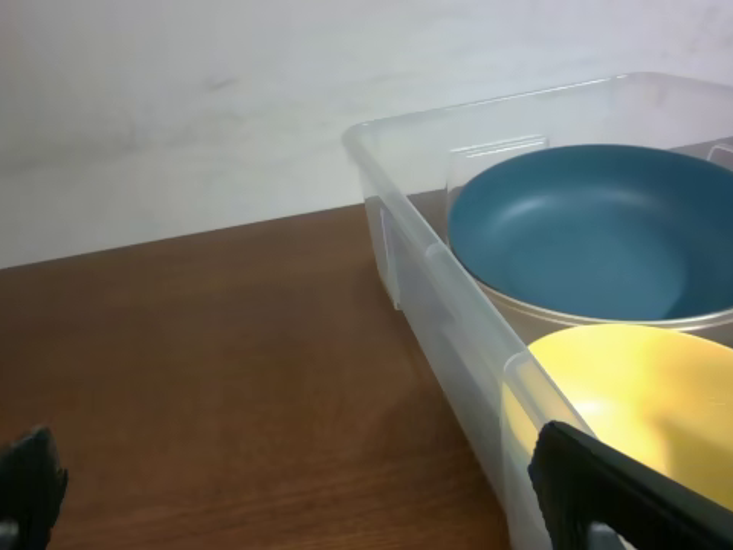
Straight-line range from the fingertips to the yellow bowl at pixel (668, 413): 244 millimeters.
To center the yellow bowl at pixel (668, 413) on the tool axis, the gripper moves 186 millimeters to the right and 100 millimeters down.
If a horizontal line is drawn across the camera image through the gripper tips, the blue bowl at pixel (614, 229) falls above it.
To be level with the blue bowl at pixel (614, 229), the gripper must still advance 297 millimeters.
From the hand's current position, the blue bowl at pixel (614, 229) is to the right.
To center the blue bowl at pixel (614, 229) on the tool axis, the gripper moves 247 millimeters to the right and 66 millimeters down.
